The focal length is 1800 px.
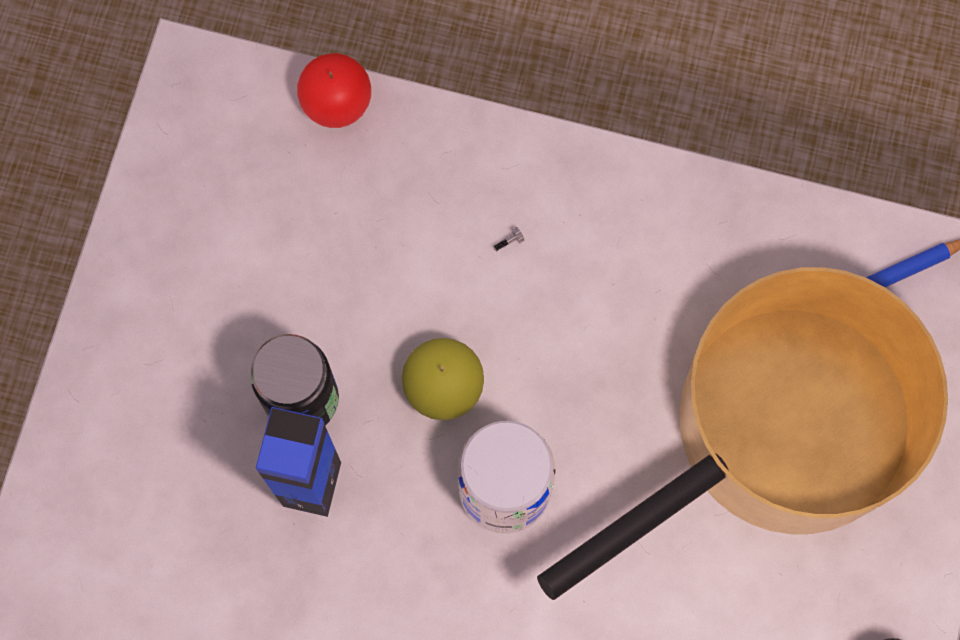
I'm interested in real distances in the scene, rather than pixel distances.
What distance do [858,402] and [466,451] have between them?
0.351 meters

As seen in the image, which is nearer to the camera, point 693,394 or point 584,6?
point 693,394

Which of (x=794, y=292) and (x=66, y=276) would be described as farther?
(x=66, y=276)

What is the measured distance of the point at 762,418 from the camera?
4.946 ft

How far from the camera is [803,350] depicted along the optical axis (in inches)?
59.92

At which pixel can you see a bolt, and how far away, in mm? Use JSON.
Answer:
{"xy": [510, 239], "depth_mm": 1541}

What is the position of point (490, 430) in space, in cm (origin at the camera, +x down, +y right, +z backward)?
(8.6, 0.8, -139.4)

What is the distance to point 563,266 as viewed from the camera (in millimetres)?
1545

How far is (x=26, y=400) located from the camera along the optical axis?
91.90 inches

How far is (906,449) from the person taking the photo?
4.900ft

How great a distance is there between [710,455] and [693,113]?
1.114 m

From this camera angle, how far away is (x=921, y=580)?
1477 mm

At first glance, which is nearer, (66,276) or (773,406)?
(773,406)

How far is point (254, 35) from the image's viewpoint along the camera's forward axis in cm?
246.2

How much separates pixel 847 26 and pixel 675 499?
126.9cm

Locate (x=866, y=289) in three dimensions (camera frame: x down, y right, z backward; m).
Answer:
(-0.024, 0.308, -1.436)

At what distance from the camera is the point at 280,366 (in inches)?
55.46

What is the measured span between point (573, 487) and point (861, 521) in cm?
24.0

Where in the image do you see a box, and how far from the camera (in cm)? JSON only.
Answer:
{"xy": [299, 461], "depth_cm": 131.1}
